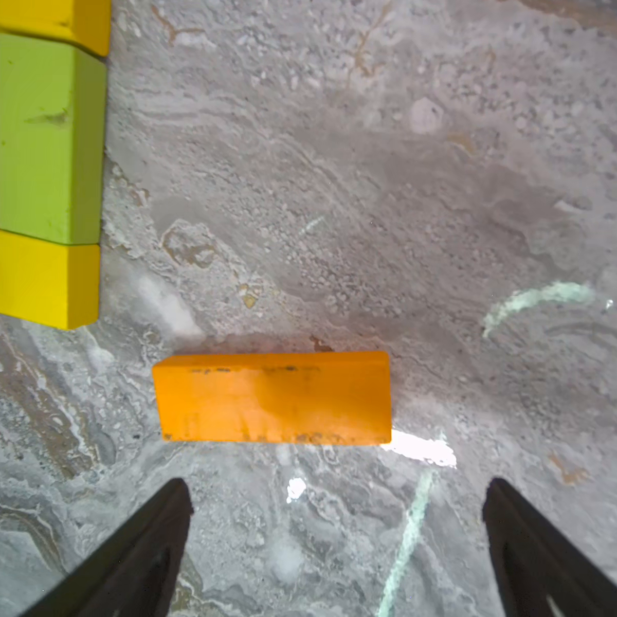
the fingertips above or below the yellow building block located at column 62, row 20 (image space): below
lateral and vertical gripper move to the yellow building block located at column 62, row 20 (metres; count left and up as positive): [0.085, 0.113]
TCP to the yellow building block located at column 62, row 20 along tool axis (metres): 0.069
